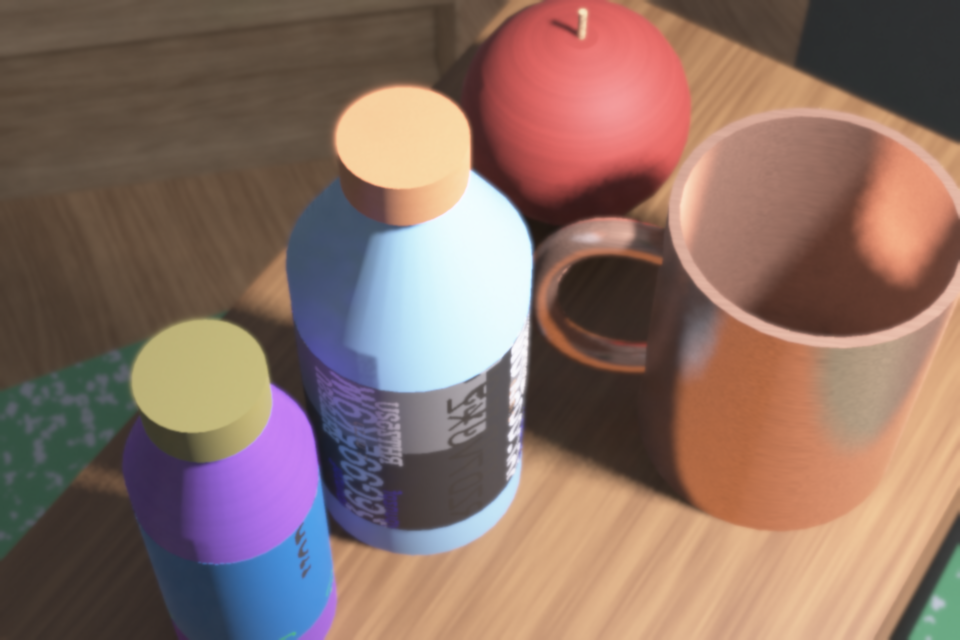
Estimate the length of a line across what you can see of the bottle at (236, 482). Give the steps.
True size ≈ 4.4 cm
Edge pixels: (130, 498), (318, 470)
Size in pixels = √((318 − 130)² + (498 − 470)²) = 190 px
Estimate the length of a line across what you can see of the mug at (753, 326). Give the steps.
True size ≈ 11.6 cm
Edge pixels: (639, 426), (939, 165)
Size in pixels = √((939 − 639)² + (426 − 165)²) = 398 px
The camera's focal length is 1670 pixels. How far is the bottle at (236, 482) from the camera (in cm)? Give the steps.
Distance = focal length × true size / size in pixels = 1670 × 4.4 / 190 = 38.7 cm
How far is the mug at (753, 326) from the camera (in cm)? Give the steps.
Distance = focal length × true size / size in pixels = 1670 × 11.6 / 398 = 48.7 cm
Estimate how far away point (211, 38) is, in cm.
231.3
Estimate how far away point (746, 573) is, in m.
0.473
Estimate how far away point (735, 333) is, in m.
0.411
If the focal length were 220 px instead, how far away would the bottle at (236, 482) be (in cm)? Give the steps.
Distance = focal length × true size / size in pixels = 220 × 4.4 / 190 = 5.1 cm
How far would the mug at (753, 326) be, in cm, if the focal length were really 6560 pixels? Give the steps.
Distance = focal length × true size / size in pixels = 6560 × 11.6 / 398 = 191.2 cm
